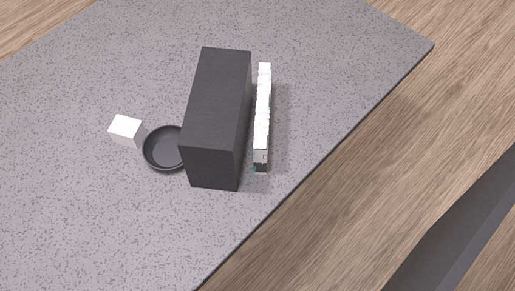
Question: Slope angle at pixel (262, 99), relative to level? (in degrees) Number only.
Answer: 0

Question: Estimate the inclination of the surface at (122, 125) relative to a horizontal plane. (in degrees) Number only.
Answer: 0

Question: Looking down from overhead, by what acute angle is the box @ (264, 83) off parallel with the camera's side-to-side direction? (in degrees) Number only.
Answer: 87

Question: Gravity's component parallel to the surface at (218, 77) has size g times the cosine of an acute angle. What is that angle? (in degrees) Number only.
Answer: 90

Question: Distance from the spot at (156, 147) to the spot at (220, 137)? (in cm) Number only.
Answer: 25.9

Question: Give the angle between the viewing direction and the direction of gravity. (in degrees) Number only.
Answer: 30

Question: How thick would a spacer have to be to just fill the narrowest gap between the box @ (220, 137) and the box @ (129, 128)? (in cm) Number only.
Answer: 13.2

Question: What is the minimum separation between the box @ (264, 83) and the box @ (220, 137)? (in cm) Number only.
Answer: 1.5

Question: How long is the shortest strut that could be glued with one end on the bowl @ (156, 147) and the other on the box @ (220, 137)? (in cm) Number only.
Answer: 0.6

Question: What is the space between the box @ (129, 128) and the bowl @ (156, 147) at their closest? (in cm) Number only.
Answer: 1.6

